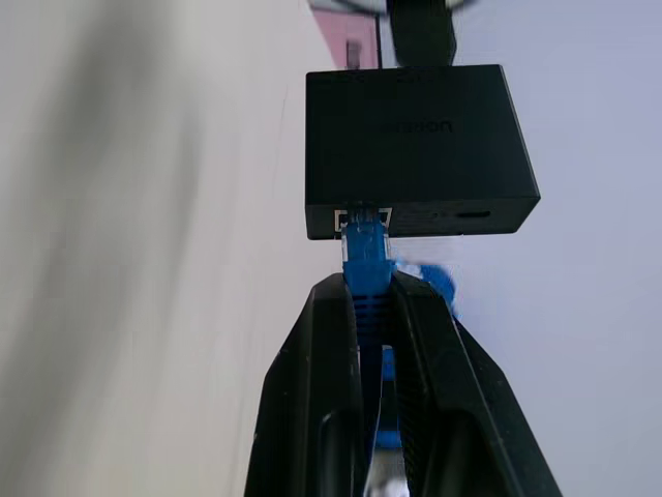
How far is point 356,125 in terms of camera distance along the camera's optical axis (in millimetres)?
102

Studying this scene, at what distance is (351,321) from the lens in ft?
0.239

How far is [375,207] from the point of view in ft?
0.310

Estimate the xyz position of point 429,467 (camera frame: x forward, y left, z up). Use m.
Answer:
(0.062, -0.017, -0.034)

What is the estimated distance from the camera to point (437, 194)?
93 millimetres

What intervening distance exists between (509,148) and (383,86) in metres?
0.036

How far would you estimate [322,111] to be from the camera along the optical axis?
0.343ft

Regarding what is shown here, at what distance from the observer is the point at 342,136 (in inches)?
3.96

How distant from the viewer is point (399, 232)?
4.31 inches

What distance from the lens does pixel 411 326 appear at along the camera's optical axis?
70mm

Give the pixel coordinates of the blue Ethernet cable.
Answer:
[365,250]

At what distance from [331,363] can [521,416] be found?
1.20 inches

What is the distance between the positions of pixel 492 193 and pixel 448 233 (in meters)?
0.021

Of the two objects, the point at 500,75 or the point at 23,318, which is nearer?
the point at 500,75

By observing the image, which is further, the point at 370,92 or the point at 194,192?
the point at 194,192

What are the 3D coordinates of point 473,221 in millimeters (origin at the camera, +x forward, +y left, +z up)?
(103, -38, 7)

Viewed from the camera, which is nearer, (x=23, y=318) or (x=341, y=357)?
(x=341, y=357)

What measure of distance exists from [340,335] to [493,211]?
0.173ft
